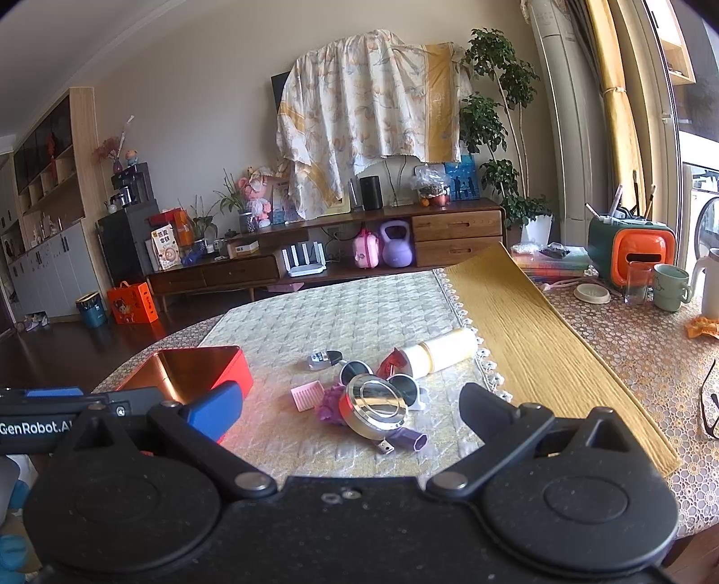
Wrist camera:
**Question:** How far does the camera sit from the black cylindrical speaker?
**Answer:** 1.98 m

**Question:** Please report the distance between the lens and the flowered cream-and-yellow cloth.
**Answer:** 1.72 m

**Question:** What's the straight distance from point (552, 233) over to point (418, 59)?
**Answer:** 1.32 m

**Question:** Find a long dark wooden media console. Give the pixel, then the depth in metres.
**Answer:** (324, 251), 2.17 m

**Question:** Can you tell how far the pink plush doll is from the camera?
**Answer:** 2.10 m

